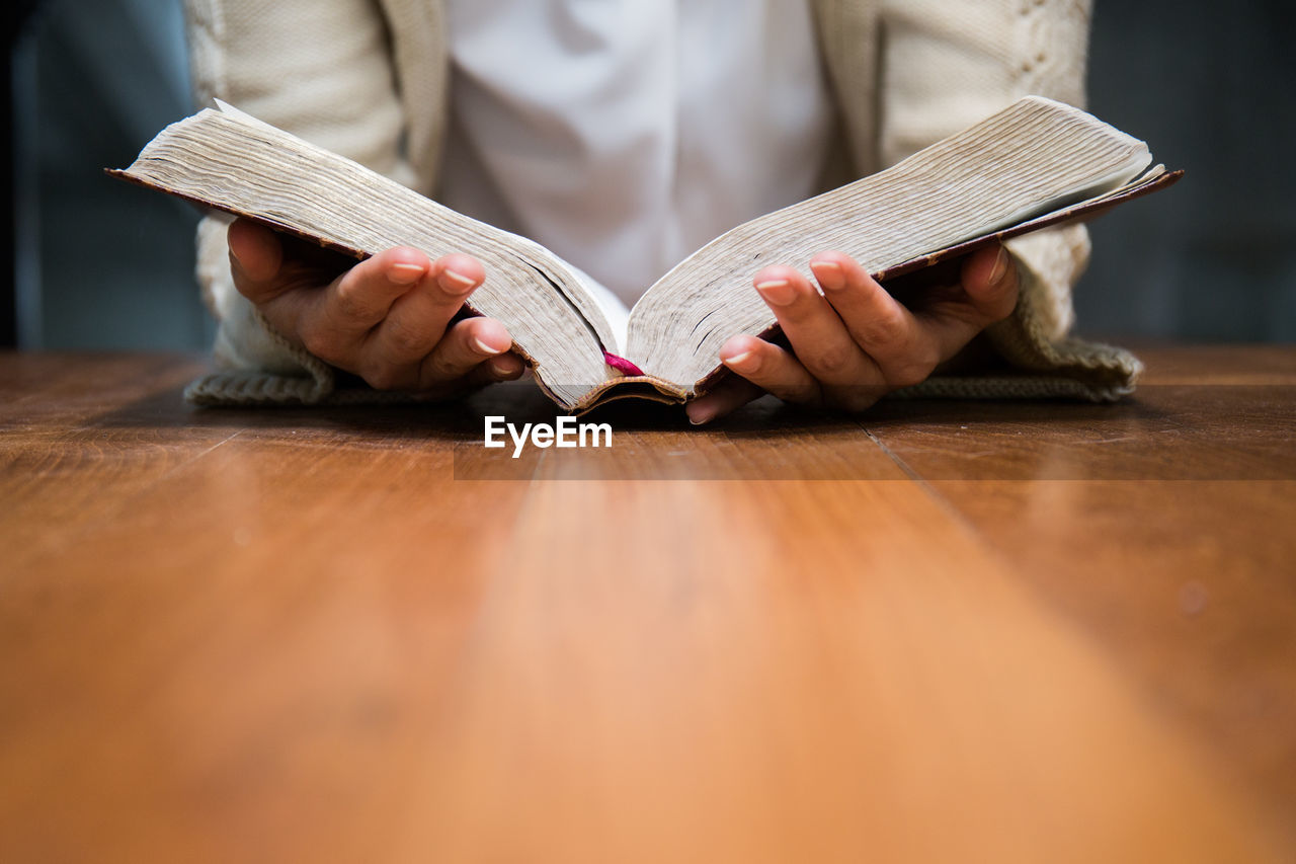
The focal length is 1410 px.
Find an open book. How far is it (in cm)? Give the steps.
Position in the image: (717, 276)
Opposite edges: (118, 174), (1176, 174)
Size in the image = 1176 − 118 = 1058 px
True size ≈ 29.0 cm
Distance from the camera = focal length × true size ÷ size in the image = 1410 × 29.0 ÷ 1058 = 38.6 cm
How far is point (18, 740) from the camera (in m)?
0.228
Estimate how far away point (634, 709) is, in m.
0.235
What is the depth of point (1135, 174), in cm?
36.7
